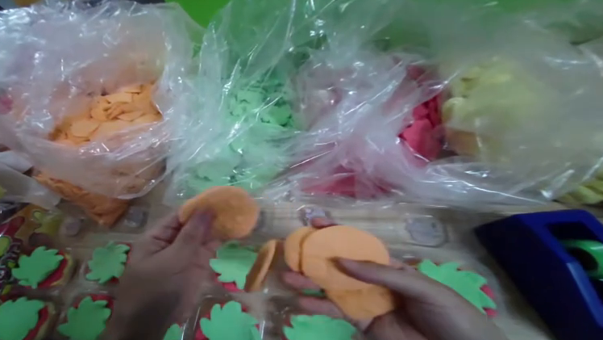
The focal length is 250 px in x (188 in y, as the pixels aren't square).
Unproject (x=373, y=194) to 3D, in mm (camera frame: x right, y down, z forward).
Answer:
(84, 41, 361)

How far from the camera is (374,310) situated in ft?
0.65

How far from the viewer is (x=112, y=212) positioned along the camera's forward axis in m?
0.33

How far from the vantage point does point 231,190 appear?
0.17 m

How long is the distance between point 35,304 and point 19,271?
0.07 m

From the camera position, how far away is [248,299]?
283 millimetres

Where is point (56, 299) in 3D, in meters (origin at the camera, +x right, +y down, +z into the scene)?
(-0.312, 0.230, 0.239)

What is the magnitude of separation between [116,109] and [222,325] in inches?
18.83

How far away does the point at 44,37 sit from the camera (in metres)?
0.34

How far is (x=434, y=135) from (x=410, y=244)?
20.3cm

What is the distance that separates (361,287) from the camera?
19.8 cm

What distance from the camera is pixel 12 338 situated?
7.79 inches

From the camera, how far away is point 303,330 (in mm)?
260

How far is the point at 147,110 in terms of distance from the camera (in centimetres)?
39.6

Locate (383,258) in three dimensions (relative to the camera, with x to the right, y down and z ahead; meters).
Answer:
(0.055, 0.084, 0.206)
